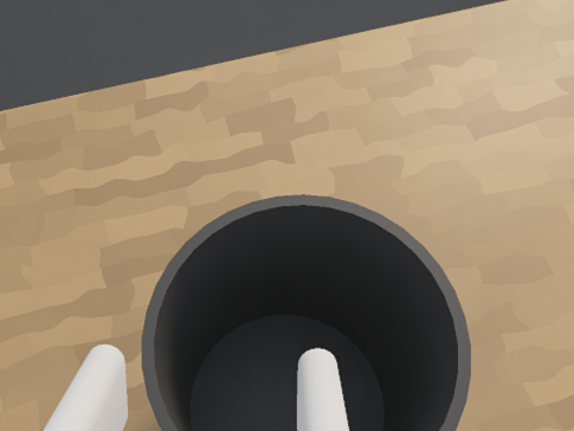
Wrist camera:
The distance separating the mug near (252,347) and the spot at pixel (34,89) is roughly 46.9 in.
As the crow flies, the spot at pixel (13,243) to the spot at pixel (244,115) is 4.5 in.
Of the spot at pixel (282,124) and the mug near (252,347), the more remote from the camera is the spot at pixel (282,124).
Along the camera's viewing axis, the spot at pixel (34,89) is 51.6 in out.
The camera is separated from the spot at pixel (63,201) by 11.3 in.
